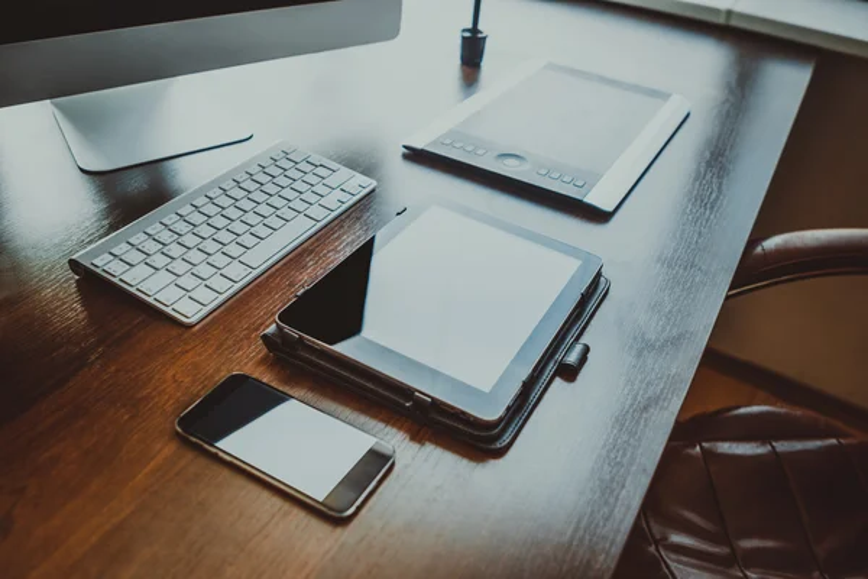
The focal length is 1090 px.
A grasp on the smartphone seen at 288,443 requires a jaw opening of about 0.063 meters.
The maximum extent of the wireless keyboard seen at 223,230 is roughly 0.261 meters.
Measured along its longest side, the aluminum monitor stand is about 0.184 meters.
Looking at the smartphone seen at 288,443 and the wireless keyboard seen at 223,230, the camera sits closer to the smartphone.
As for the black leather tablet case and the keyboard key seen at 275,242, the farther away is the keyboard key.
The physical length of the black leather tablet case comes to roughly 0.235 meters.
